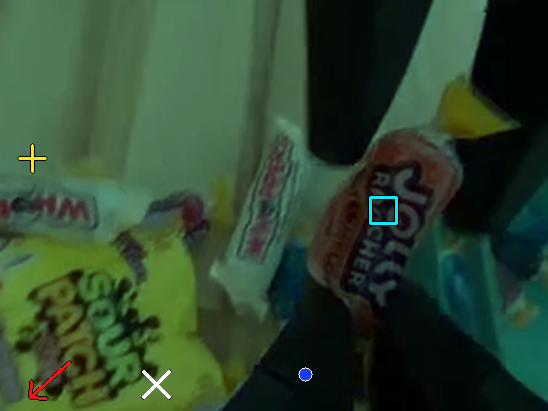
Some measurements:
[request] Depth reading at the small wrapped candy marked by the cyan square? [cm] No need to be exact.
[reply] 10
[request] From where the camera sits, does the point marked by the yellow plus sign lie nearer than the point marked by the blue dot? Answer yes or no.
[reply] no
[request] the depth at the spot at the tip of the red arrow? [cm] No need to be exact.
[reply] 19
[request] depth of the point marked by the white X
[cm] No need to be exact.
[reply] 20
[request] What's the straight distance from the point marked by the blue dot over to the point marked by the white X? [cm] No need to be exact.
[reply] 14
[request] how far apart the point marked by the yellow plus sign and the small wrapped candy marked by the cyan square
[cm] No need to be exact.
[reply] 17
